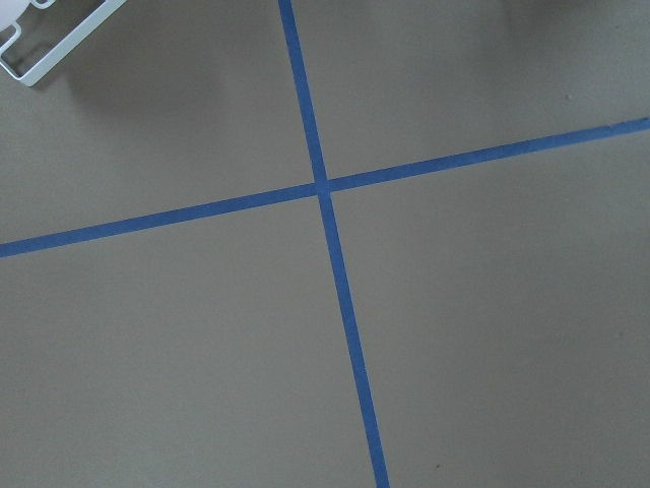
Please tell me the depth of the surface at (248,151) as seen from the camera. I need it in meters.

0.369

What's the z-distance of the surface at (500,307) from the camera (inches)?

14.6

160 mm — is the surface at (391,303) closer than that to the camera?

no

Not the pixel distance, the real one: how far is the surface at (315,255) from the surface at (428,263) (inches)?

3.5

